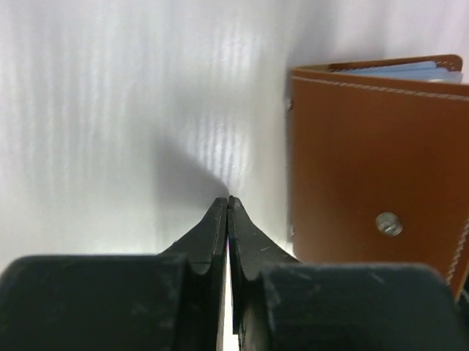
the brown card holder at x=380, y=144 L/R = right
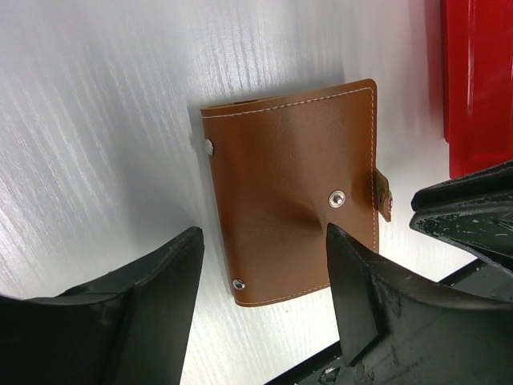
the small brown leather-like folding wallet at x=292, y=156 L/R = right
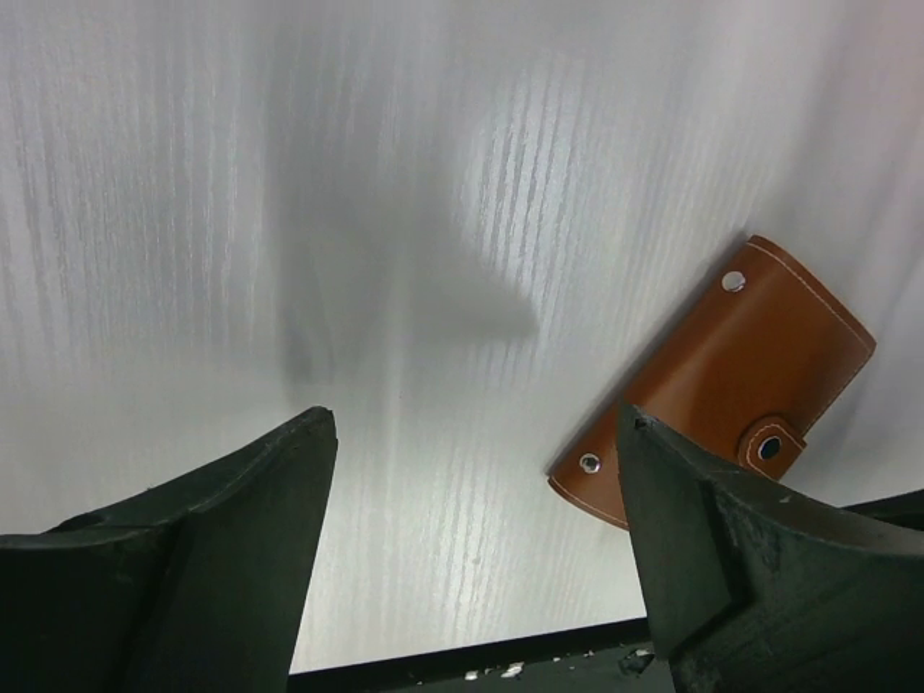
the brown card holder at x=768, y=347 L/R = right
